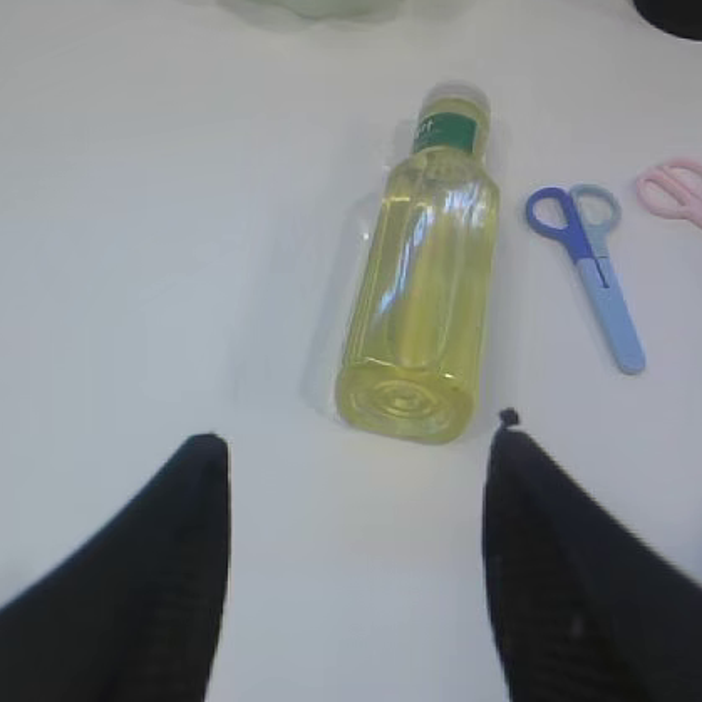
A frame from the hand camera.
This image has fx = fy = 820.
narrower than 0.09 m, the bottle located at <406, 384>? Yes.
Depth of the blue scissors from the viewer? The depth is 0.457 m.
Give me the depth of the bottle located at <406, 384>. Estimated at 0.349 m.
